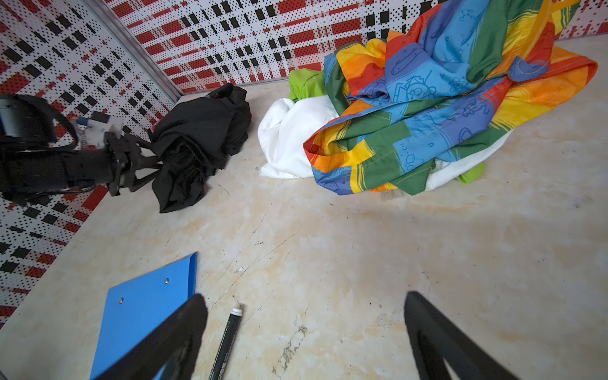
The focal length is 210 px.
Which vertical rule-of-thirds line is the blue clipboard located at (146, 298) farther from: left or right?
right
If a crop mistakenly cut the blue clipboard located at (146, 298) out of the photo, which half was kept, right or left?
right
